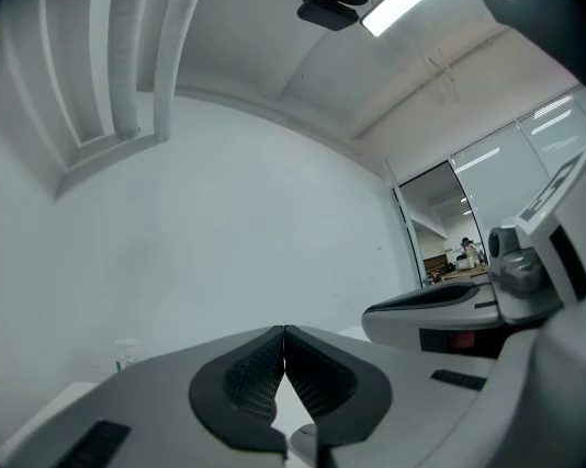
Distance from pixel (396, 148) to pixel (191, 148)? Give it in centimetres. Just the number.
301

How far apart, point to point, are pixel (361, 198) and pixel (394, 216)? Give it in centimetres. Just the number.
83

Where along the depth axis is pixel (198, 115), counting from the camera? Give it in centimetres. Just the number.
95

Less than 80 centimeters from the camera: is that where pixel (312, 143) is? Yes or no?
No.

Between pixel (361, 198) and pixel (396, 148), what's closest to the camera?
pixel (361, 198)

